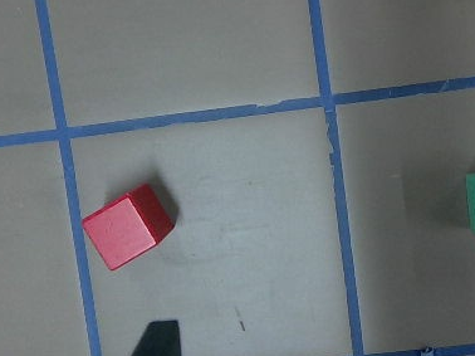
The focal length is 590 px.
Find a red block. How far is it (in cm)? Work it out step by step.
Pixel: (131, 225)
Edges: (95, 246), (161, 207)
Size in the image = √((161 - 95)² + (246 - 207)²) = 77 px
True size ≈ 6.2 cm
Depth = focal length · true size / size in the image = 590 · 6.2 / 77 = 47.5 cm
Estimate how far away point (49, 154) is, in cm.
52.0
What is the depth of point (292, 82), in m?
0.51
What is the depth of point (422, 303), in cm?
52.9
